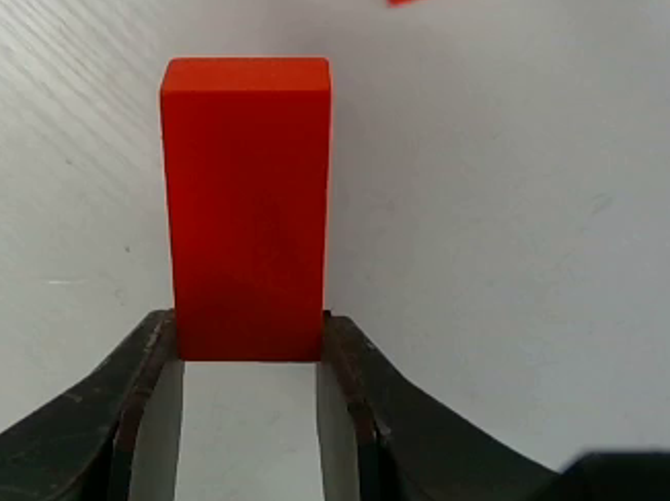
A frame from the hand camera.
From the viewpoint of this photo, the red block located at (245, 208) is 0.12 m away.
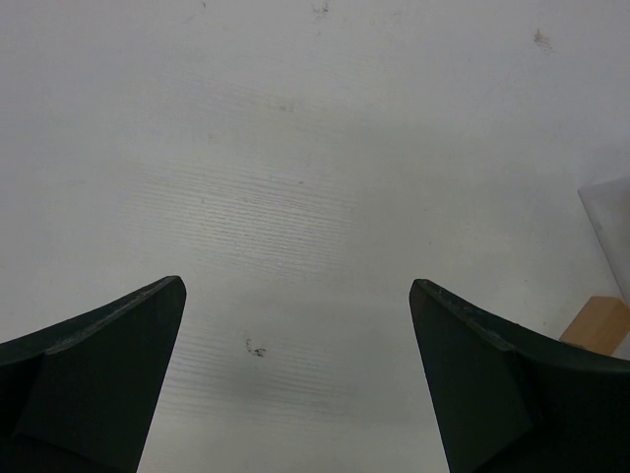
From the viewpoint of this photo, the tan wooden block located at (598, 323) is 0.30 m away.
